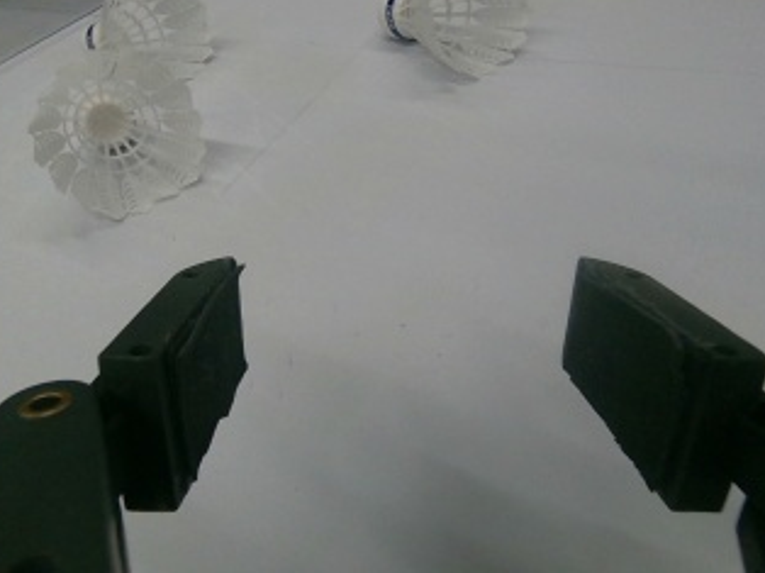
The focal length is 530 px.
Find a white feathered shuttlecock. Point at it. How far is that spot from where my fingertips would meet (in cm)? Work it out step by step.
Where the fingertips would meet: pixel (403, 311), depth ≈ 11.2 cm
White feathered shuttlecock: pixel (464, 20), depth ≈ 26.3 cm
Ahead = object depth - fingertip depth = 26.3 - 11.2 = 15.1 cm
Right of the fingertips ≈ 4.2 cm
Down from the fingertips ≈ -13.6 cm
Straight-line distance = √(ahead² + right² + down²) = √(15.1² + 4.2² + (-13.6)²) = 20.8 cm
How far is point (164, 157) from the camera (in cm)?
22.1
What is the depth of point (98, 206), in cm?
21.4
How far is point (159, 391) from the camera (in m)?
0.067
